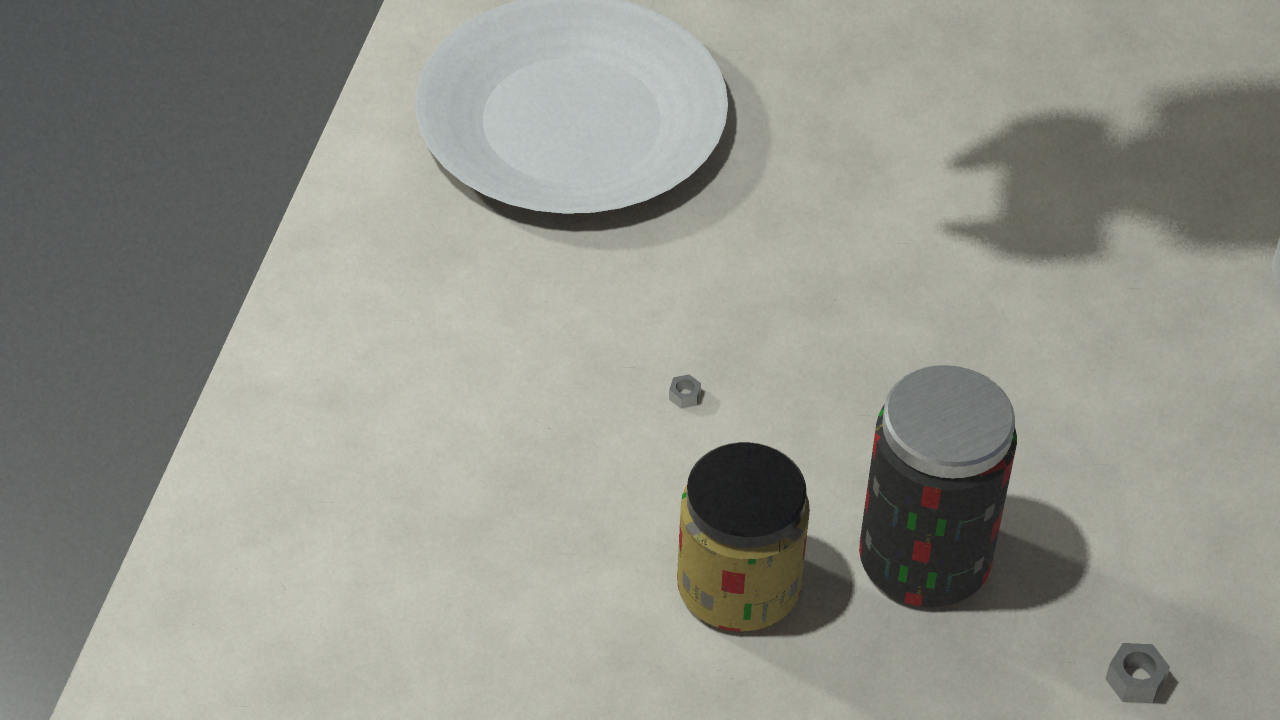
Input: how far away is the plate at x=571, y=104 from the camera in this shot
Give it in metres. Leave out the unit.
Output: 1.95
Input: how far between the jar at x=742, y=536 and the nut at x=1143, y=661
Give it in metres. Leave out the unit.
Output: 0.27
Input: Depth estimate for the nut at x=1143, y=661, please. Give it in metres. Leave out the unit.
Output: 1.64
